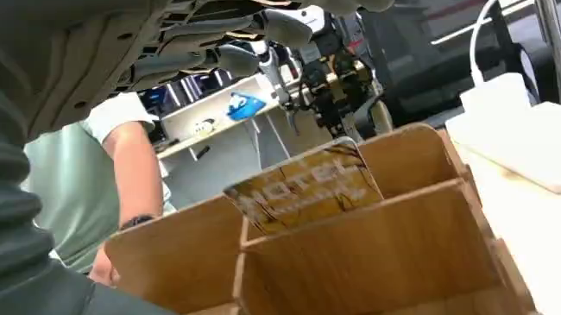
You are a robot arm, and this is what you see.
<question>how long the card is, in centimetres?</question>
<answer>approximately 5.2 cm</answer>
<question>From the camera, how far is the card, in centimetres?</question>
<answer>approximately 14.2 cm</answer>
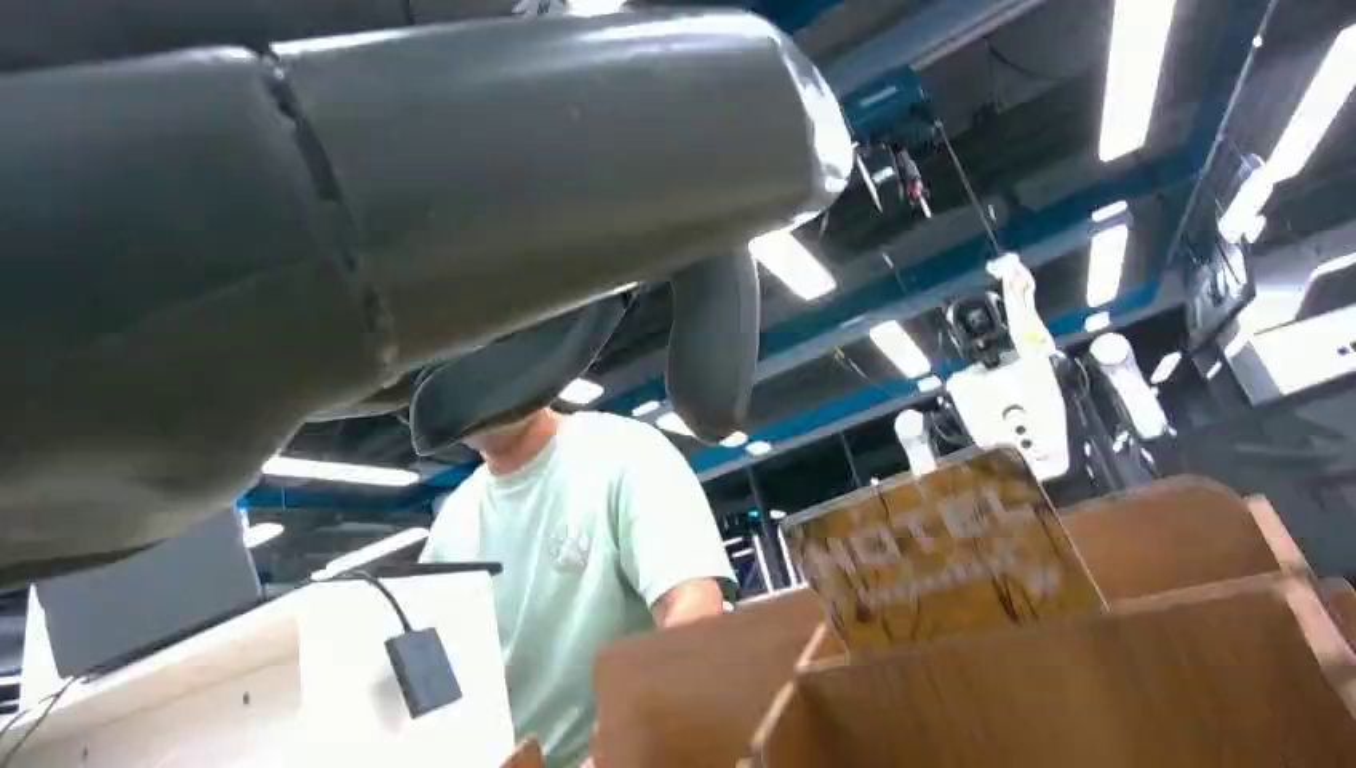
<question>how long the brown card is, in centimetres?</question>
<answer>approximately 5.6 cm</answer>
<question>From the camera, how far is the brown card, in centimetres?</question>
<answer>approximately 15.5 cm</answer>
